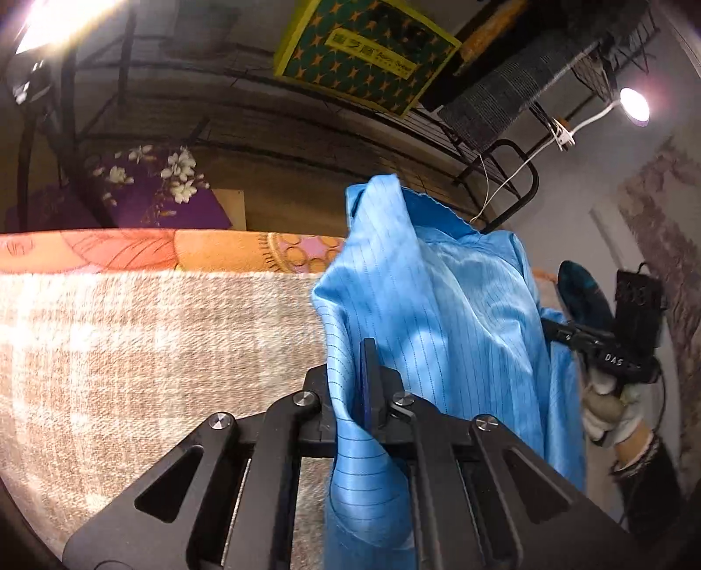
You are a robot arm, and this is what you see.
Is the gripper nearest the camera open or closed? It looks closed, or nearly so, with fabric pinched between its jaws.
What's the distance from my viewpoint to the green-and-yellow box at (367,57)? 384 millimeters.
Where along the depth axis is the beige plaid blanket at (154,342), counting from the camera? 85 millimeters.
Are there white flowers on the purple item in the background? Yes, there are.
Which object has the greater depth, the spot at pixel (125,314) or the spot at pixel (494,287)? The spot at pixel (494,287).
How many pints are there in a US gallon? 8 pints
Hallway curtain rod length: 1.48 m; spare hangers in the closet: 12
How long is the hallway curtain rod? 1.48 m
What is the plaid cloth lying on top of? An orange patterned fabric
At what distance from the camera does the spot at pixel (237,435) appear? 66 millimeters.
